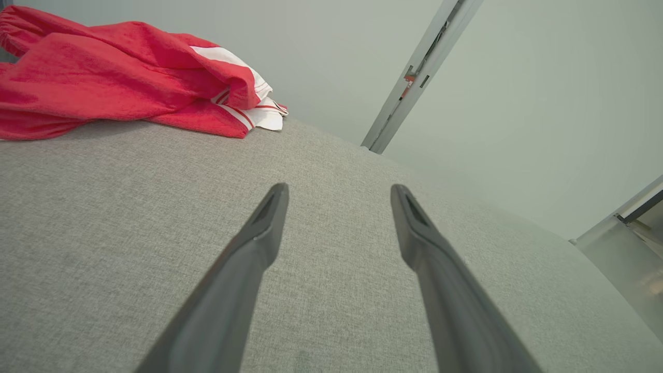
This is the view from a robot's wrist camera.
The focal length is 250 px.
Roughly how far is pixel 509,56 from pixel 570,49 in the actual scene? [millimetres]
154 mm
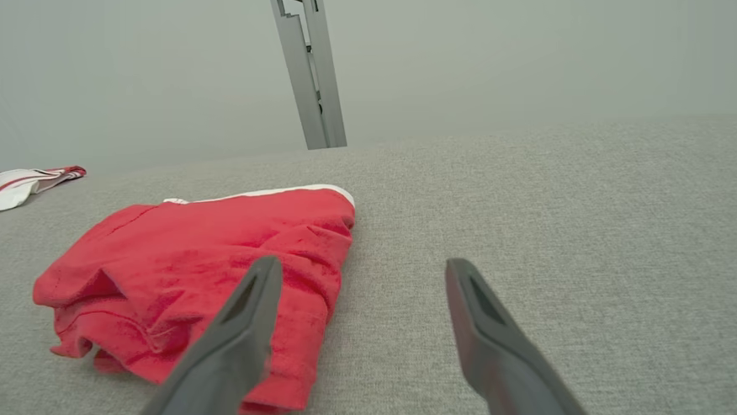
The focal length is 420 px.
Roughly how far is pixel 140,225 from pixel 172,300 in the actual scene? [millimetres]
97 mm
